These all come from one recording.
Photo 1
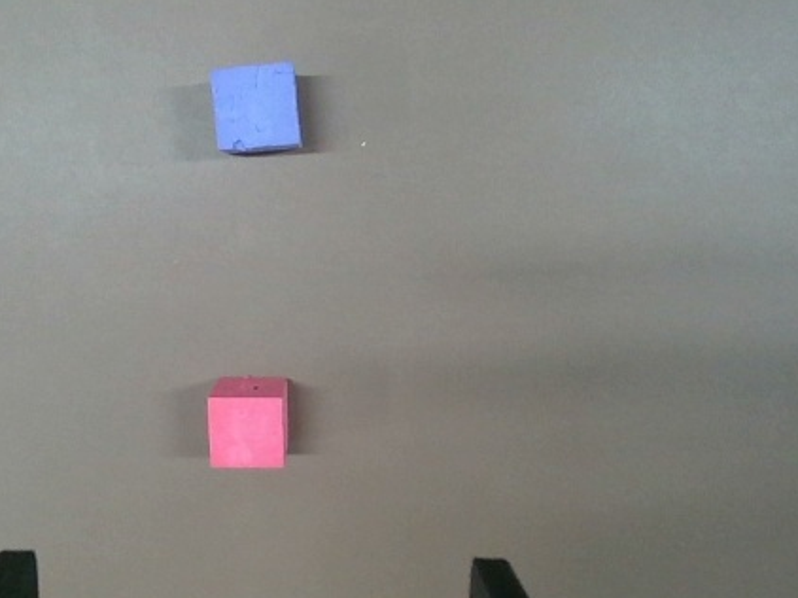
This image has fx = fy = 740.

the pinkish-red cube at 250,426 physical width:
6.4 centimetres
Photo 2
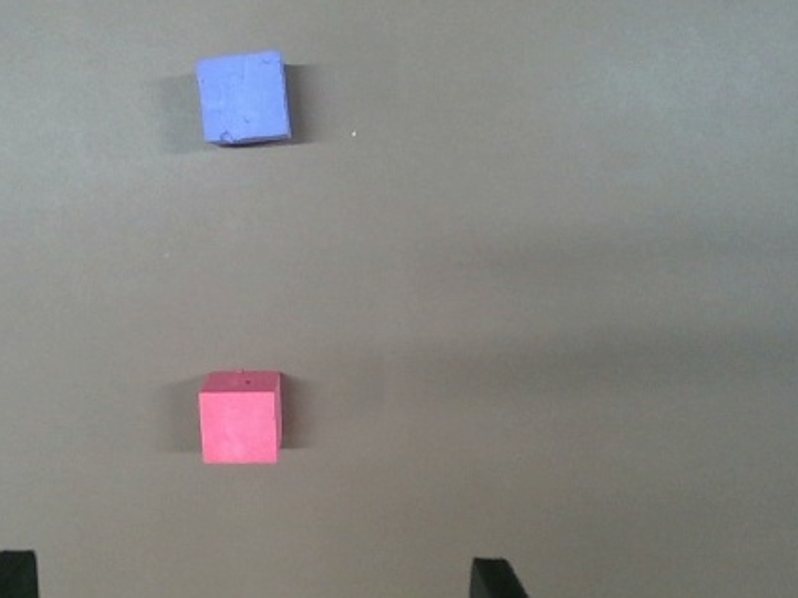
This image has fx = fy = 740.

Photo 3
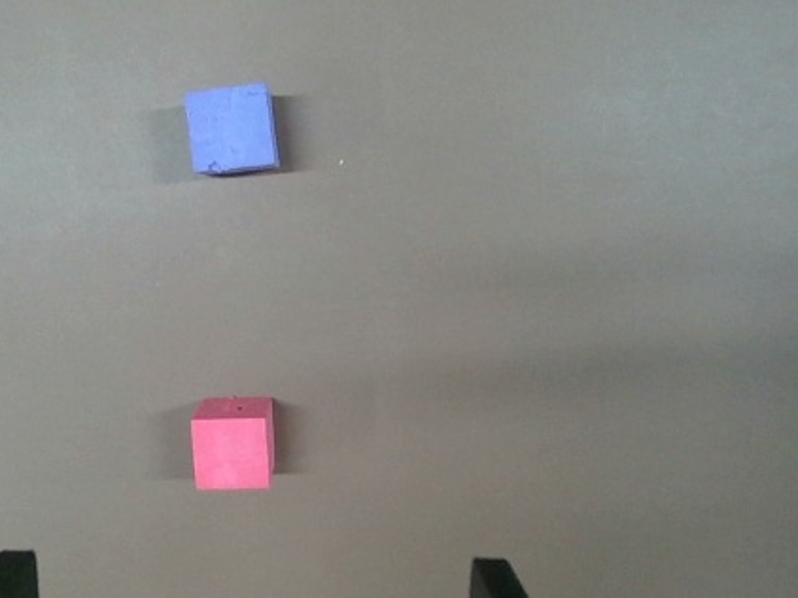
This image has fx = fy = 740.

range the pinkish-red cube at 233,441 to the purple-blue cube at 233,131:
23.9 centimetres
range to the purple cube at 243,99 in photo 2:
52.8 centimetres
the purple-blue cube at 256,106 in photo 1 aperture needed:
6.3 centimetres
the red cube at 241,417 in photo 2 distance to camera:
57.8 centimetres
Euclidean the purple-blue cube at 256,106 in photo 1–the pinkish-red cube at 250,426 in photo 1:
24.6 centimetres
